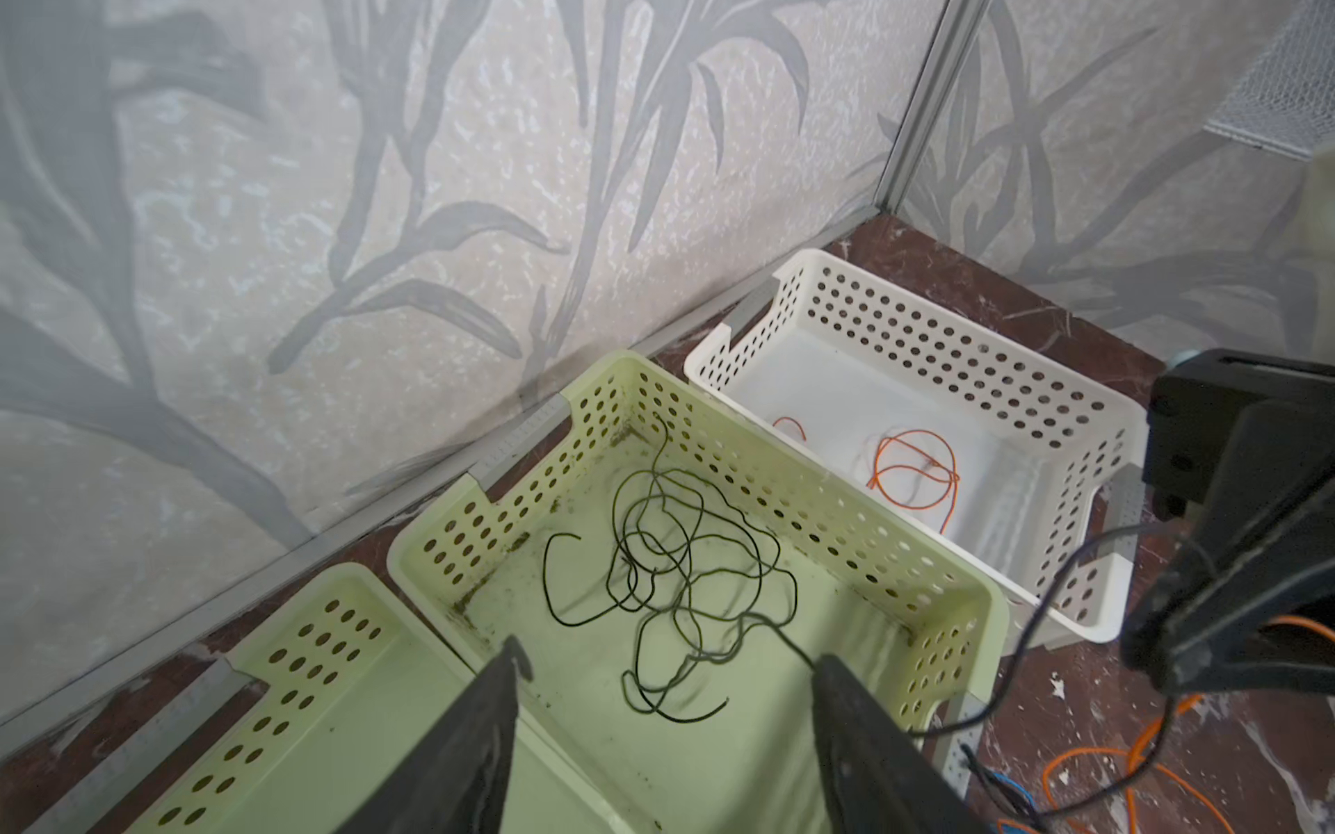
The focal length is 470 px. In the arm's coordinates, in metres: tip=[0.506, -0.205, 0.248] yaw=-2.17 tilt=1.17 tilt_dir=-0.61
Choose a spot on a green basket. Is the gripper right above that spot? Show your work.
Green basket: at (897, 606)
Where the gripper would land: (653, 782)
Error right in the image ≈ 0.168 m
Error up in the image ≈ 0.093 m
Image right, in the arm's axes = (cos(yaw), sin(yaw)) = (cos(-2.17), sin(-2.17)) = (-0.564, -0.826)
Image up, in the arm's axes = (-sin(yaw), cos(yaw)) = (0.826, -0.564)
Move = error right × image right + error up × image up = 0.168 × (-0.564, -0.826) + 0.093 × (0.826, -0.564) = (-0.018, -0.191) m
Goal = tip + move = (0.506, -0.205) + (-0.018, -0.191) = (0.488, -0.396) m
Distance to move = √((-0.018)² + (-0.191)²) = 0.192 m
Lined up (within 0.02 m)? 0.192 ≥ 0.02, so no
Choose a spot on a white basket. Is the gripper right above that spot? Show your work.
White basket: at (859, 360)
Where the gripper would land: (653, 782)
Error right in the image ≈ 0.207 m
Error up in the image ≈ 0.329 m
Image right, in the arm's axes = (cos(yaw), sin(yaw)) = (cos(-2.17), sin(-2.17)) = (-0.564, -0.826)
Image up, in the arm's axes = (-sin(yaw), cos(yaw)) = (0.826, -0.564)
Move = error right × image right + error up × image up = 0.207 × (-0.564, -0.826) + 0.329 × (0.826, -0.564) = (0.155, -0.357) m
Goal = tip + move = (0.506, -0.205) + (0.155, -0.357) = (0.661, -0.562) m
Distance to move = √(0.155² + (-0.357)²) = 0.389 m
Lined up (within 0.02 m)? 0.389 ≥ 0.02, so no
